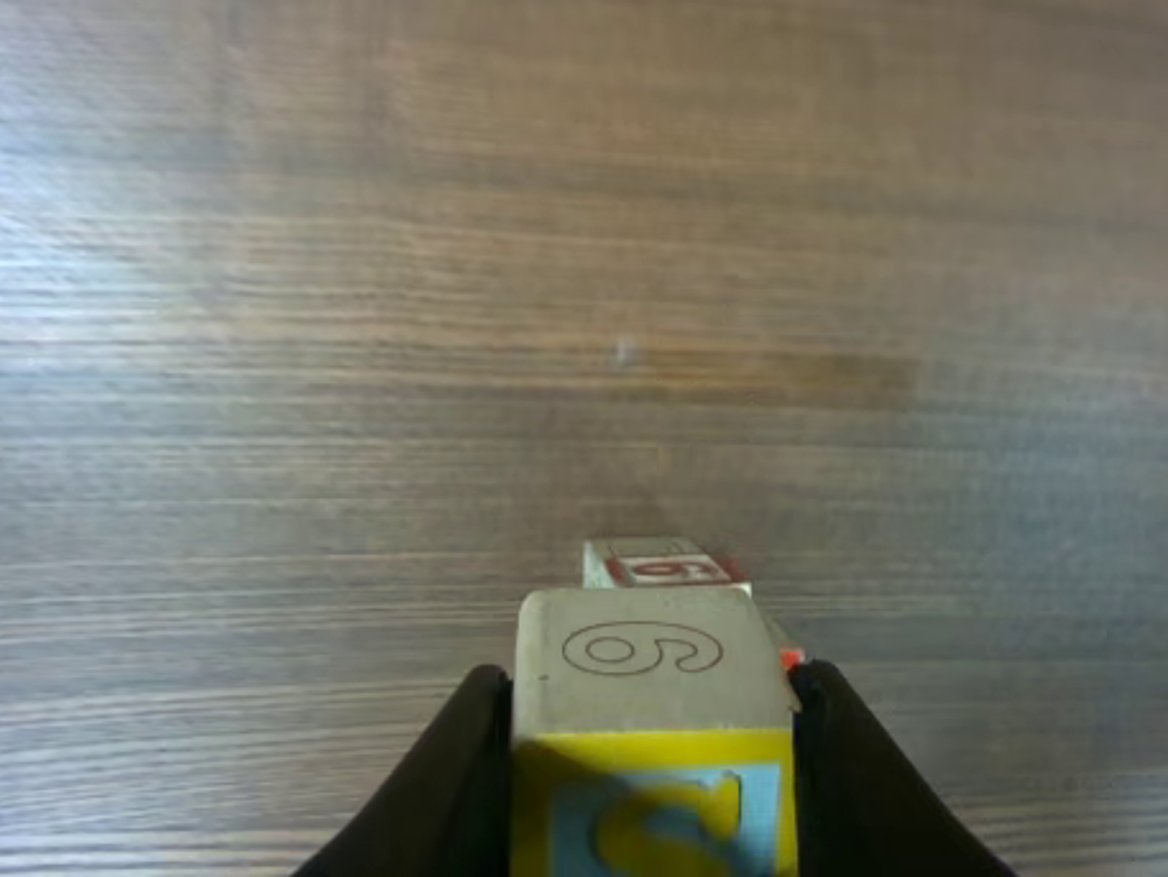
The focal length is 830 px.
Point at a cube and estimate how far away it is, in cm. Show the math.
Position in the image: (653, 696)
Edges: (512, 731), (791, 731)
Apparent span = 791 - 512 = 279 px
Actual span ≈ 2.7 cm
Depth = focal length · actual span / apparent span = 830 · 2.7 / 279 = 8.0 cm
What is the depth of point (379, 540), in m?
0.22
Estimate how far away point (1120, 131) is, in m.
0.25
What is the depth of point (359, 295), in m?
0.21
